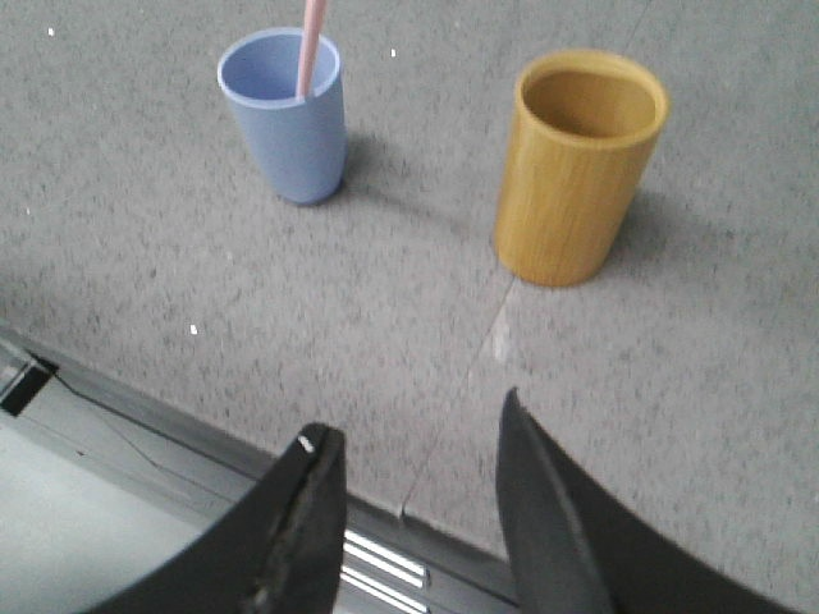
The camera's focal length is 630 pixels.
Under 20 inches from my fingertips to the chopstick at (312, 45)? yep
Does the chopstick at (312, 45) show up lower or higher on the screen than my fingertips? higher
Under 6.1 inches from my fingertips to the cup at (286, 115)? nope
